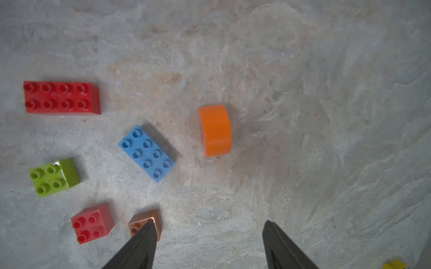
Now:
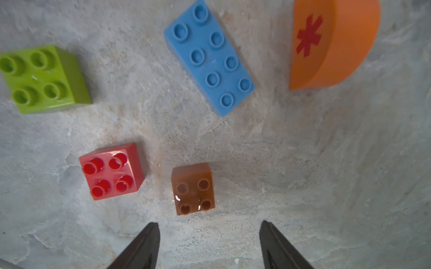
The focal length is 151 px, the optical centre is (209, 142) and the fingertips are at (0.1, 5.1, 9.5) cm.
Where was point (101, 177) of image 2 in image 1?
[84, 229]
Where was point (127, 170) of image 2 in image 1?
[100, 222]
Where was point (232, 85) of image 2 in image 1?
[158, 166]
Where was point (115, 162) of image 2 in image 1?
[92, 218]
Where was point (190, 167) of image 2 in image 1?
[144, 213]
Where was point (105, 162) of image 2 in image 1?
[86, 219]
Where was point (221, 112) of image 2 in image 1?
[156, 180]
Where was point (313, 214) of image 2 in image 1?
[241, 237]
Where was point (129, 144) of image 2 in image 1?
[103, 204]
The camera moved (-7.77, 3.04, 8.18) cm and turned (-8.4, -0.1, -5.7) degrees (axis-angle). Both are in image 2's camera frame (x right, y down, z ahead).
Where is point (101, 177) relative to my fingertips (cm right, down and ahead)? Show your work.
Same point in image 1: (84, 229)
Lens distortion: small
Corrected for the turn = (84, 229) rotated by (8.4, 0.1, 5.7) degrees = (86, 190)
Disparity in x = 86 - 101 = -15 px
Pixels from centre = 86 - 209 = -123 px
Depth = (focal length · move right - pixels from centre · move ahead) / disparity = (151 · (-7.77) - (-123) · 8.18) / (-15) = (-1173.27 - (-1006.14)) / (-15) = -167.13 / (-15) = 11.1 cm
Right of the camera ≈ -7.9 cm
Down from the camera ≈ 2.4 cm
From the fingertips = (right, down, depth) - fingertips = (-7.9, 2.4, 11.1) - (0.1, 5.1, 9.5) = (-8.0, -2.7, 1.6) cm
Would closing now pinch that exact spot? no
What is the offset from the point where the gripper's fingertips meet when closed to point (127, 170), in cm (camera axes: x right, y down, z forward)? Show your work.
Same point in image 1: (100, 222)
Lens distortion: small
Corrected for the turn = (100, 222) rotated by (8.4, 0.1, 5.7) degrees = (101, 185)
Disparity in x = 101 - 127 = -26 px
Pixels from centre = 101 - 209 = -108 px
Depth = (focal length · move right - pixels from centre · move ahead) / disparity = (151 · (-7.77) - (-108) · 8.18) / (-26) = (-1173.27 - (-883.44)) / (-26) = -289.83 / (-26) = 11.1 cm
Right of the camera ≈ -6.0 cm
Down from the camera ≈ 1.9 cm
From the fingertips = (right, down, depth) - fingertips = (-6.0, 1.9, 11.1) - (0.1, 5.1, 9.5) = (-6.1, -3.2, 1.6) cm
Would closing now pinch that exact spot? no
